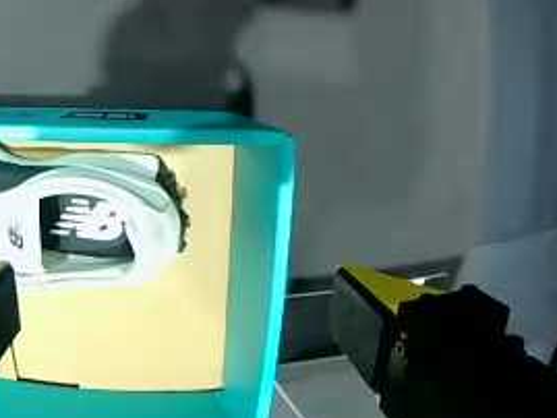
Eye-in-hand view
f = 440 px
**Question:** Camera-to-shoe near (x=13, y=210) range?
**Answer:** ~24.4 cm

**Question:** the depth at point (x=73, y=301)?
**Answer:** ~37.0 cm

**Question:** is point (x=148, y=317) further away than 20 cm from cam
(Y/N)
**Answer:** Y

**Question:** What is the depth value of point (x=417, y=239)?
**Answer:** ~45.9 cm

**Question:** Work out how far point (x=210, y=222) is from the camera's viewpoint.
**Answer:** ~38.4 cm

